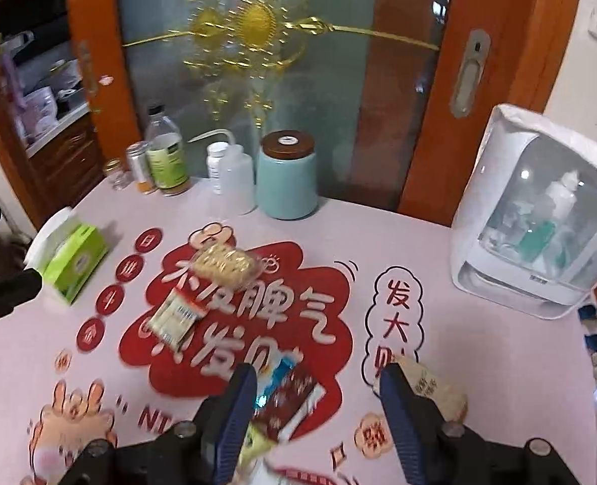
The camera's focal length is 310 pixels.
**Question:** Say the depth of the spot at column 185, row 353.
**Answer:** It's roughly 14.8 in from the lens.

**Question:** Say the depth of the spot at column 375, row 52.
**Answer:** It's roughly 16.9 in from the lens.

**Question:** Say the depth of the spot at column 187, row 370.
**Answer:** It's roughly 14.1 in from the lens.

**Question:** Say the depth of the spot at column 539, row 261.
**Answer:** It's roughly 13.7 in from the lens.

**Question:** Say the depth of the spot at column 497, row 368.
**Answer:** It's roughly 13.9 in from the lens.

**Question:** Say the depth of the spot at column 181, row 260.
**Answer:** It's roughly 19.3 in from the lens.

